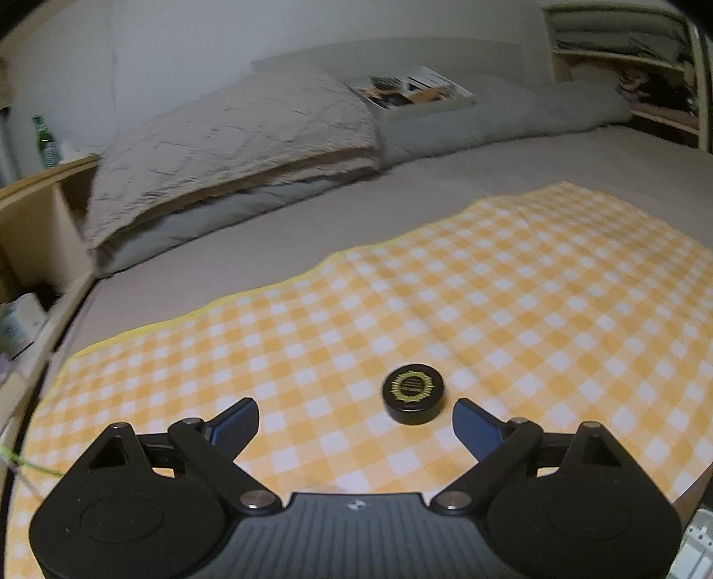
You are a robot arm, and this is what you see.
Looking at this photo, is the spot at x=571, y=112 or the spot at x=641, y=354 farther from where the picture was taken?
The spot at x=571, y=112.

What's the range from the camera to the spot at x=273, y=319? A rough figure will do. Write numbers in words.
Three hundred seventy-nine millimetres.

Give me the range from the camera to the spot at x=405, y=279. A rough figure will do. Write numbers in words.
Three hundred ninety-three millimetres.

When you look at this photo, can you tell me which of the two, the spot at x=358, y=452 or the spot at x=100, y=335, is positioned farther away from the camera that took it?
The spot at x=100, y=335.

